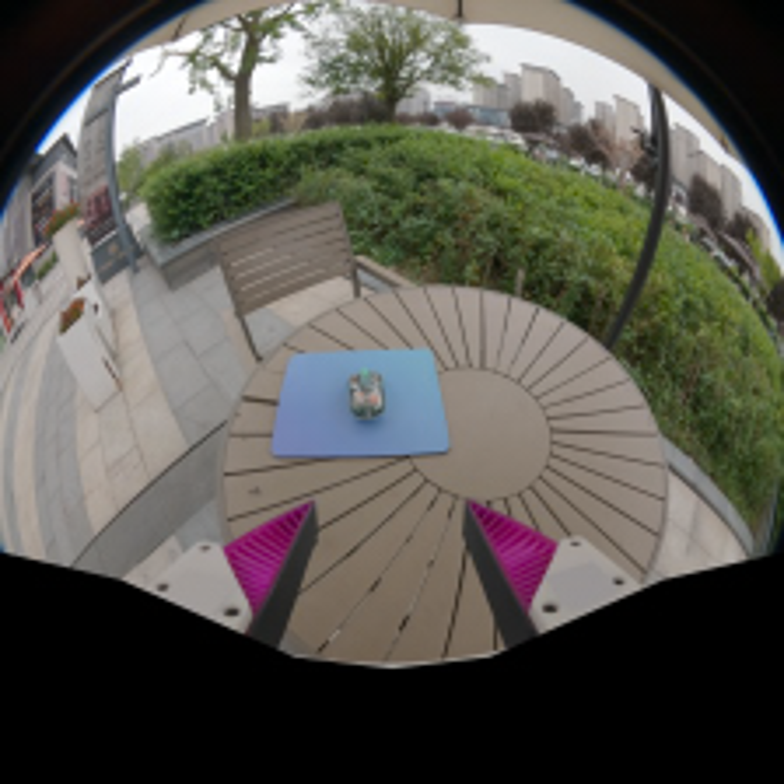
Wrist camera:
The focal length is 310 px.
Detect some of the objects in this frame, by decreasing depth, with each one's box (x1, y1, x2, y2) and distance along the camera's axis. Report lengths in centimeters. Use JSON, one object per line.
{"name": "brown wooden chair", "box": [214, 203, 410, 360], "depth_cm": 93.4}
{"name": "blue mat", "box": [273, 350, 448, 458], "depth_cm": 45.9}

